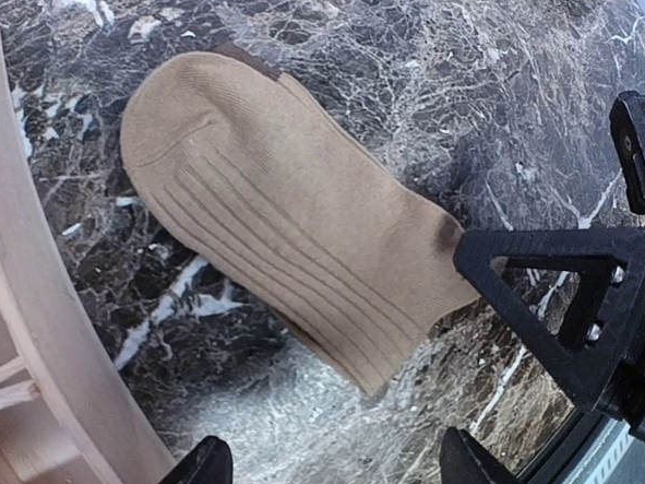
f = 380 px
<question>fingers to the tan sock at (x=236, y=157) how far
(in inches) Round it.</question>
<answer>4</answer>
